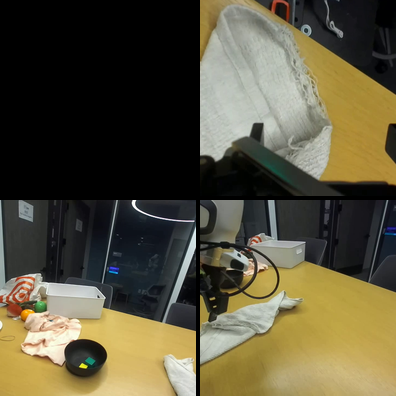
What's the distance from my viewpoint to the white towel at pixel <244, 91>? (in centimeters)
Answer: 23.0
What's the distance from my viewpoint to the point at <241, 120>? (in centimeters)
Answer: 23.1
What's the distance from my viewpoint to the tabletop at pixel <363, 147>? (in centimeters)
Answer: 30.0
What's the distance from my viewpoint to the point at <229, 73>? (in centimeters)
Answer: 22.2
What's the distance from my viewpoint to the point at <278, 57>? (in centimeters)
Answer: 24.1
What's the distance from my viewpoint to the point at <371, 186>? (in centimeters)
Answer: 9.5
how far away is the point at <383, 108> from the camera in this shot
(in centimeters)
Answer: 30.7
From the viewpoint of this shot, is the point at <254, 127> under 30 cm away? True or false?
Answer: true
